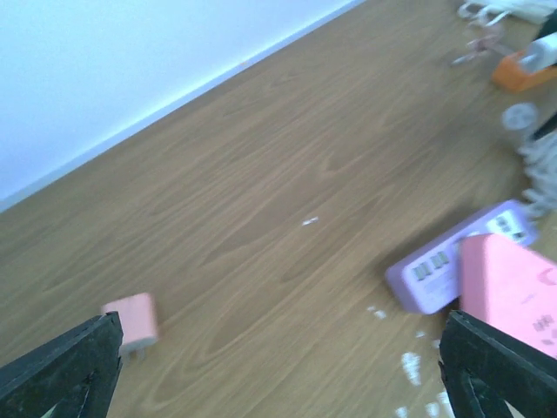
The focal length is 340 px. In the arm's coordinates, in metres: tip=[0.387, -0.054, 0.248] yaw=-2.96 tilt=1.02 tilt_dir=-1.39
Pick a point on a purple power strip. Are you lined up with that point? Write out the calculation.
Purple power strip: pixel (422, 279)
Where the gripper would land, going straight down: (282, 402)
Gap right in the picture: about 0.128 m
Gap up in the picture: about 0.095 m
Picture right, in the arm's axes = (cos(yaw), sin(yaw)) = (cos(-2.96), sin(-2.96)) = (-0.984, -0.181)
Picture up, in the arm's axes = (-sin(yaw), cos(yaw)) = (0.181, -0.984)
Move = gap right * picture right + gap up * picture up = 0.128 * (-0.984, -0.181) + 0.095 * (0.181, -0.984) = (-0.109, -0.117) m
New position = tip + move = (0.387, -0.054) + (-0.109, -0.117) = (0.278, -0.171) m
Length of the move = sqrt((-0.109)^2 + (-0.117)^2) = 0.160 m
Lined up (within 0.02 m)? 0.160 >= 0.02, so no
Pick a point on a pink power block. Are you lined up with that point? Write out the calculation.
Pink power block: pixel (507, 280)
Where the gripper would land, going straight down: (282, 402)
Gap right in the picture: about 0.195 m
Gap up in the picture: about 0.085 m
Picture right, in the arm's axes = (cos(yaw), sin(yaw)) = (cos(-2.96), sin(-2.96)) = (-0.984, -0.181)
Picture up, in the arm's axes = (-sin(yaw), cos(yaw)) = (0.181, -0.984)
Move = gap right * picture right + gap up * picture up = 0.195 * (-0.984, -0.181) + 0.085 * (0.181, -0.984) = (-0.176, -0.119) m
New position = tip + move = (0.387, -0.054) + (-0.176, -0.119) = (0.211, -0.173) m
Length of the move = sqrt((-0.176)^2 + (-0.119)^2) = 0.212 m
Lined up (within 0.02 m)? 0.212 >= 0.02, so no
